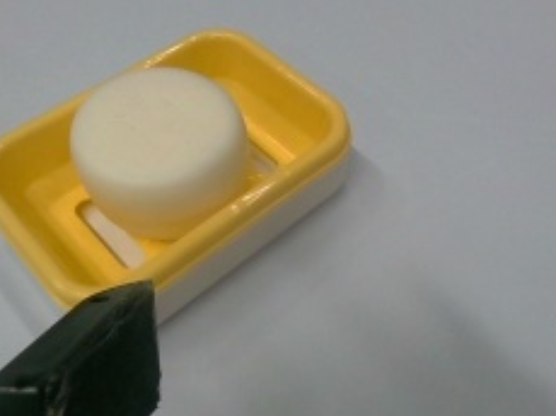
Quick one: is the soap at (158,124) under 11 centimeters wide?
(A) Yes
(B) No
(A)
